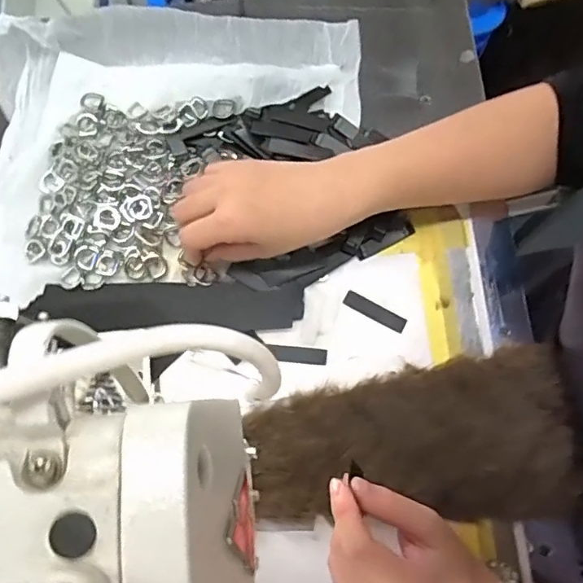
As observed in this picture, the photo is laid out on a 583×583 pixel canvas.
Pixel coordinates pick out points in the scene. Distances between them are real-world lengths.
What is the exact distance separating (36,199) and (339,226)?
0.254m

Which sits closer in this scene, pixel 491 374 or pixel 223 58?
pixel 491 374

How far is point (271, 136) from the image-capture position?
441mm

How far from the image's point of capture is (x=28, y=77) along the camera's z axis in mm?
459

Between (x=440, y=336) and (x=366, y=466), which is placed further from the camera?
(x=440, y=336)

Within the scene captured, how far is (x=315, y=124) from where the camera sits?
442 mm

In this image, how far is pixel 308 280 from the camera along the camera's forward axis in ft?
1.375

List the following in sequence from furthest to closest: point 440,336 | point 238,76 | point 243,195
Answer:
1. point 238,76
2. point 440,336
3. point 243,195

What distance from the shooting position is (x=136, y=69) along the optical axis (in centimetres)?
47.5

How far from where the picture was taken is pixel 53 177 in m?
0.450

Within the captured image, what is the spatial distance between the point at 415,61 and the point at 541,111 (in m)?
0.141

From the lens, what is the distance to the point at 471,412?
0.385 meters

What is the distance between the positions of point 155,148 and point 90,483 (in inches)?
14.00

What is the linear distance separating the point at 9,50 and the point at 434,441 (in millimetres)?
455

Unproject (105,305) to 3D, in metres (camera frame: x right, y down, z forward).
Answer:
(-0.141, 0.011, 0.405)

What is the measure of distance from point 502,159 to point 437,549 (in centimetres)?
26.6

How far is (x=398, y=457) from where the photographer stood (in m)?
0.370

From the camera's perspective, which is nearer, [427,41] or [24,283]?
[24,283]

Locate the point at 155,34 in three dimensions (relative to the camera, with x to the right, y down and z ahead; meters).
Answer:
(-0.114, -0.215, 0.461)

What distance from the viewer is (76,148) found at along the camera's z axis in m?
0.451

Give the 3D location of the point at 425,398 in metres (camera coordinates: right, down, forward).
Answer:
(0.099, 0.079, 0.387)

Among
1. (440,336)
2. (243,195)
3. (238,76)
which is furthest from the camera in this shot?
(238,76)

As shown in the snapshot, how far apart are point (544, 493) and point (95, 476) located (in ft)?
1.094
